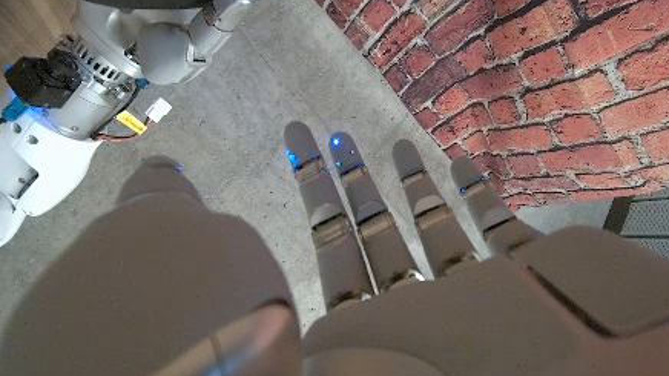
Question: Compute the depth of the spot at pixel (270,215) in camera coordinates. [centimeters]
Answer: About 83.7 centimeters.

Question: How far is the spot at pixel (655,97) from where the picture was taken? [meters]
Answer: Looks like 0.509 meters.

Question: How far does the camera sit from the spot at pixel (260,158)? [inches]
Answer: Looks like 33.3 inches.

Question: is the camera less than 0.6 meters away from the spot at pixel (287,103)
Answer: no

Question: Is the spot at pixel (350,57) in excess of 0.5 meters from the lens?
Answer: yes

